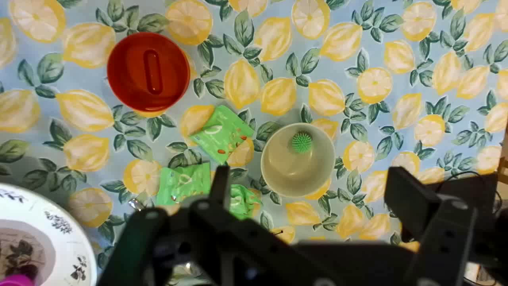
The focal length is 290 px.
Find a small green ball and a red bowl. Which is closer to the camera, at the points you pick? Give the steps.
Small green ball: at (301, 142), depth ~ 56.7 cm
Red bowl: at (131, 75), depth ~ 49.4 cm
Depths: 49.4 < 56.7
Answer: red bowl
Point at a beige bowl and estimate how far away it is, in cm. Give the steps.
Pixel: (279, 168)
Opposite edges: (296, 197), (298, 123)
Size in the image = sqrt((298 - 296)**2 + (197 - 123)**2) = 74 px
Actual size ~ 14.3 cm
Distance from the camera = focal length * actual size / size in the image = 290 * 14.3 / 74 = 56.0 cm
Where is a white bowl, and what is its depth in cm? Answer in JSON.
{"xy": [70, 246], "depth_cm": 53.8}
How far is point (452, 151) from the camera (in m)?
0.685
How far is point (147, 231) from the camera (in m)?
0.098
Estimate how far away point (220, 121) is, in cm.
54.3
